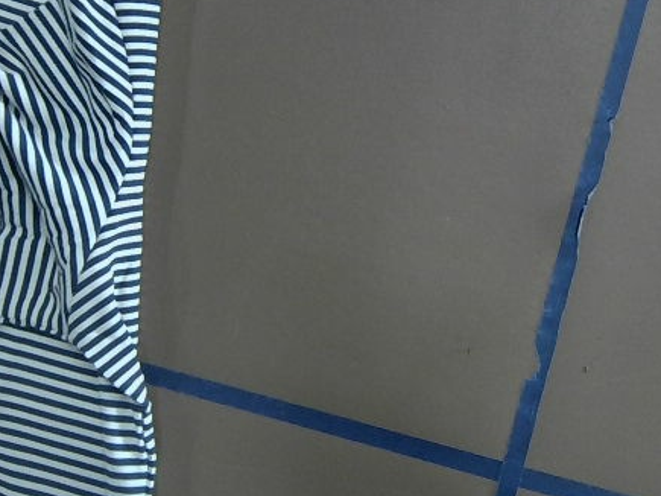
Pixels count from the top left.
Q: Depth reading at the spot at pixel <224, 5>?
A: The depth is 34.8 cm.
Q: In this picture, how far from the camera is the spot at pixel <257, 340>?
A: 35.0 cm, roughly.
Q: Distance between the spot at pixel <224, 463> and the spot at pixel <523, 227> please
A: Roughly 18.5 cm in a straight line.
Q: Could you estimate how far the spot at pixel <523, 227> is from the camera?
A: The depth is 33.4 cm.
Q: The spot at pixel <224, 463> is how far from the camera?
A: About 35.3 cm from the camera.
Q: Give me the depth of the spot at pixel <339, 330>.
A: Estimated at 34.5 cm.
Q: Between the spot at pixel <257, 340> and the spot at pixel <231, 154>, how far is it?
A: Best guess: 9.2 cm.
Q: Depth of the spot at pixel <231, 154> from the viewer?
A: I'd estimate 35.0 cm.
